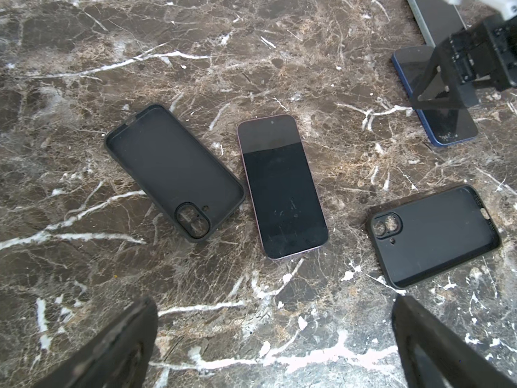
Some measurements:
If x were measured leftward from the right edge, which of the empty black case at (174, 172) and the image centre would have the higher x, the centre or the object?
Answer:
The object
Is the horizontal gap from the empty black case at (174, 172) to the left edge bigger than half the image width?
Answer:
No
